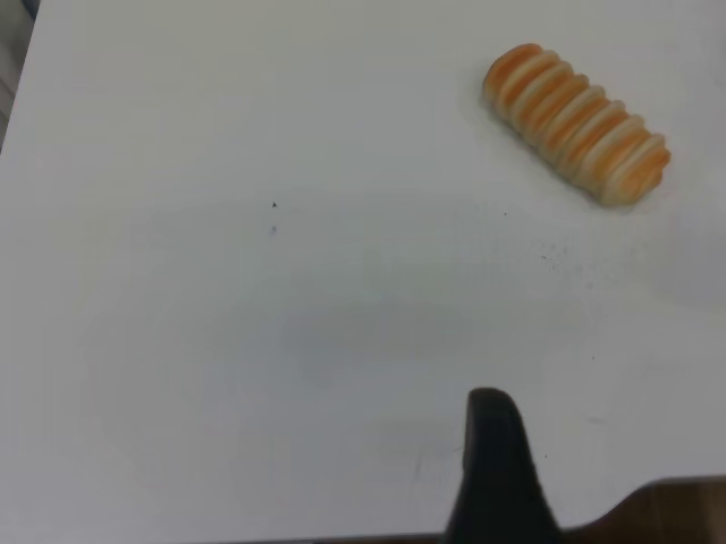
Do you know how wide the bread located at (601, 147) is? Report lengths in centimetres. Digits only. 5.9
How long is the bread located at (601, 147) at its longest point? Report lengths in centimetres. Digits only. 13.4
